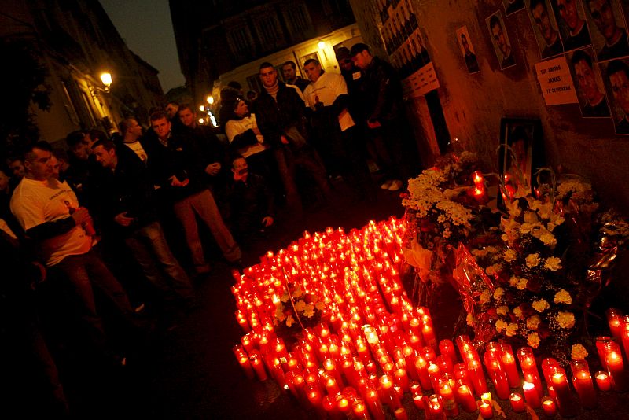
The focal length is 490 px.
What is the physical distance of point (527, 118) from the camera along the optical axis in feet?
11.8

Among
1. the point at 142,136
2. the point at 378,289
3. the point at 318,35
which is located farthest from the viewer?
the point at 318,35

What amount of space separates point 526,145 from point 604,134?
2.95ft

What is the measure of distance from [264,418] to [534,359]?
74.6 inches

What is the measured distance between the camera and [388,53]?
7.37 m

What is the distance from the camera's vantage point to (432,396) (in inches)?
110

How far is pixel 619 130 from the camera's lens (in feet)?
8.39

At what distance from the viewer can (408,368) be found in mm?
3213

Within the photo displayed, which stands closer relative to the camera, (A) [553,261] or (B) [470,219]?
(A) [553,261]

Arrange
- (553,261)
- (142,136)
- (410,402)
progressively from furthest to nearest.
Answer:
(142,136) > (410,402) > (553,261)

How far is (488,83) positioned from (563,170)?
111cm

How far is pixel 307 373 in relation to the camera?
132 inches

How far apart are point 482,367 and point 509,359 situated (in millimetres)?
191

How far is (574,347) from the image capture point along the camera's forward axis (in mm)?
2688

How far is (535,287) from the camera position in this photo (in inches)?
107

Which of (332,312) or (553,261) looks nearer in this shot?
(553,261)

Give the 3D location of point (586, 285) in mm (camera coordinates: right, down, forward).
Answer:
(1553, 428, 2766)

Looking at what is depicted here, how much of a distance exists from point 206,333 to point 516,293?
3.42 metres

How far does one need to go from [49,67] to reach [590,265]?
15.0 metres

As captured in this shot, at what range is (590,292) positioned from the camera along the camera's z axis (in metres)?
2.78

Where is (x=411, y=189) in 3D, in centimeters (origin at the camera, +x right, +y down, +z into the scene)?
(81, -17, 402)

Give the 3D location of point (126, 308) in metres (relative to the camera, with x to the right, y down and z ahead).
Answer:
(-2.02, 1.06, 5.23)

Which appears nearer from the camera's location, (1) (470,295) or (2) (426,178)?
(1) (470,295)
